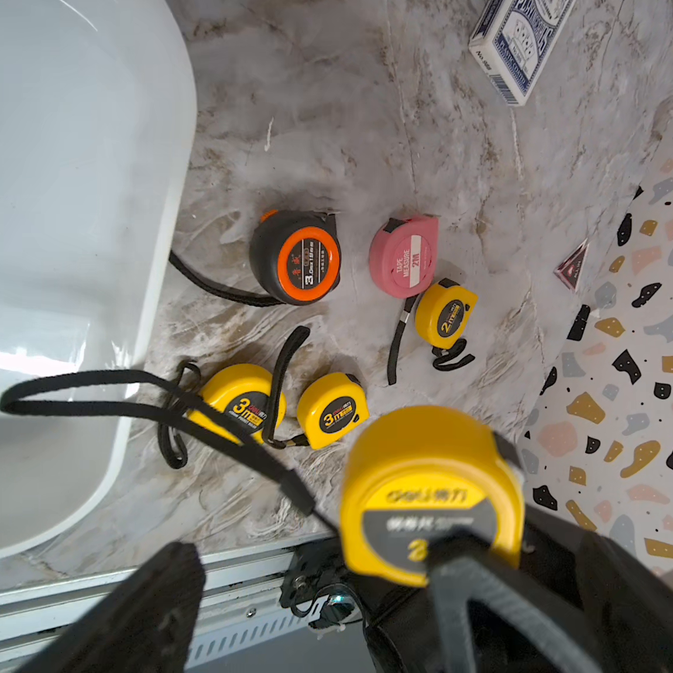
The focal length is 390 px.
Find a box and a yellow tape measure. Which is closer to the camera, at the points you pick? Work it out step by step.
Box: at (531, 3), depth: about 29.3 cm
Yellow tape measure: at (433, 481), depth: about 10.6 cm
Compare the depths: 10.6 < 29.3
Answer: yellow tape measure
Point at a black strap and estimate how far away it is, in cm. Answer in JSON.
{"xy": [239, 296], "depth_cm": 26.2}
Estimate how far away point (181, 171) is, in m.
0.164
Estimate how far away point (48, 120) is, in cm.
18.0
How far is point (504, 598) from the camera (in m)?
0.113
